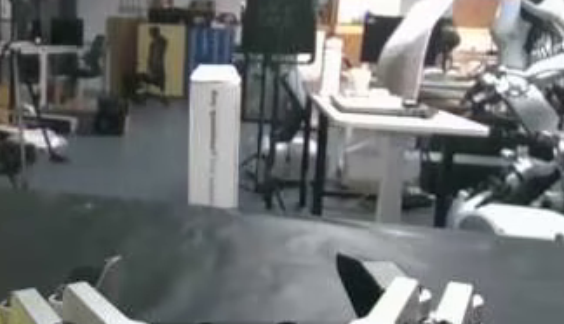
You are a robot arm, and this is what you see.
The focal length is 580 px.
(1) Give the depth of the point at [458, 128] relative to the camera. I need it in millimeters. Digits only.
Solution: 1405
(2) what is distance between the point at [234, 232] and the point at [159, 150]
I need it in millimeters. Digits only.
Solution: 4176
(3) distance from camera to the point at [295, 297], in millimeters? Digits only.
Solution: 460
